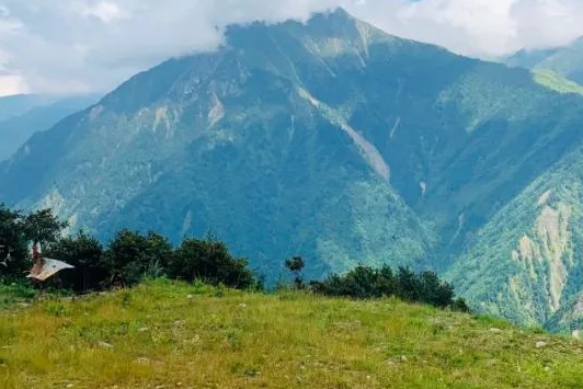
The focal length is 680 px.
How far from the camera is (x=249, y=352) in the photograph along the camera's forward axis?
21.4 m

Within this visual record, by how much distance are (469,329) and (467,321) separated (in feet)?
5.57

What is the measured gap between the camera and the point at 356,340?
76.4 feet

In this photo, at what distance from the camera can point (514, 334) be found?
2470cm

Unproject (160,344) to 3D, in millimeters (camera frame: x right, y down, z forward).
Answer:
(-3928, 4622, 22396)

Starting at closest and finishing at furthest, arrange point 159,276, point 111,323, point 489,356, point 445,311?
point 489,356
point 111,323
point 445,311
point 159,276

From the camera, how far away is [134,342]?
22.7 meters

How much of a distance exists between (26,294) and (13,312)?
4.12 meters

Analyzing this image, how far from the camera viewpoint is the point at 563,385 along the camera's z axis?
18140 millimetres

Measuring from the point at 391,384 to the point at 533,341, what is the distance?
26.2 ft

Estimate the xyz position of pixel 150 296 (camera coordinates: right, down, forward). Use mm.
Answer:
(-5732, 4229, 30194)

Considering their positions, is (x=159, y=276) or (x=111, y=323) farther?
(x=159, y=276)

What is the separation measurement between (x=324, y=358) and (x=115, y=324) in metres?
8.15

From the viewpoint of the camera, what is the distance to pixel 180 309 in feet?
91.4

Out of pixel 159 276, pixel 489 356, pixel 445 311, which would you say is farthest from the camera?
pixel 159 276

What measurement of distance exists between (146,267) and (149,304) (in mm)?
12694

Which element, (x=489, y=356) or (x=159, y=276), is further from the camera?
(x=159, y=276)

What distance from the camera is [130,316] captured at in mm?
26384

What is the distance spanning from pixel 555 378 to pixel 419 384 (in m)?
3.96

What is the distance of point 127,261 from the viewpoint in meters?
41.3

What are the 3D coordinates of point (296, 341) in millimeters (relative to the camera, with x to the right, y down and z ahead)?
(259, 4773, 22894)

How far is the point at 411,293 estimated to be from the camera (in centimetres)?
6470

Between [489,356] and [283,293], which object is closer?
[489,356]
